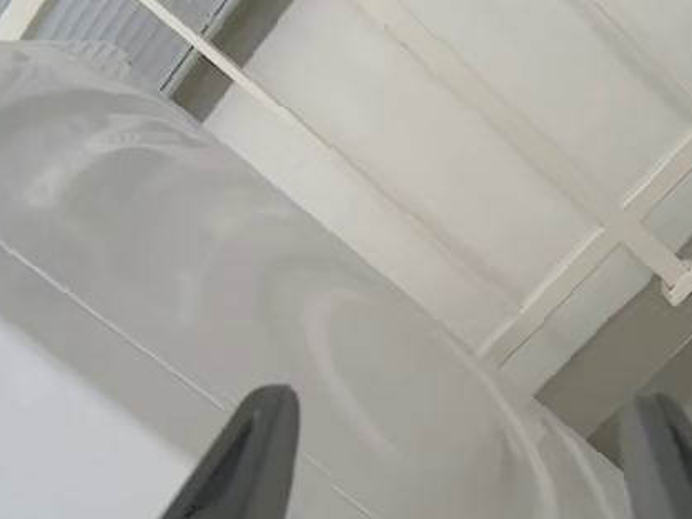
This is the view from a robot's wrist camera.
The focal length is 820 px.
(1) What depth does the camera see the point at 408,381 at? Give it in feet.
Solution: Approximately 2 ft.
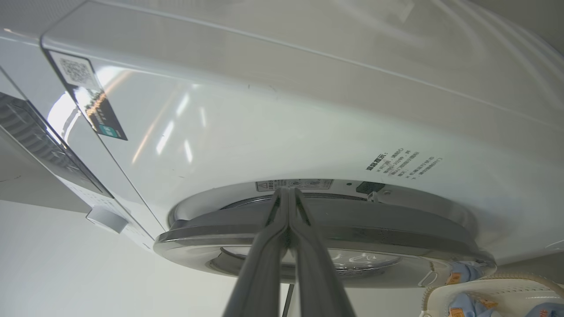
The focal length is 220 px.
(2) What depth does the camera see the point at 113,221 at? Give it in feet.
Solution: Approximately 1 ft.
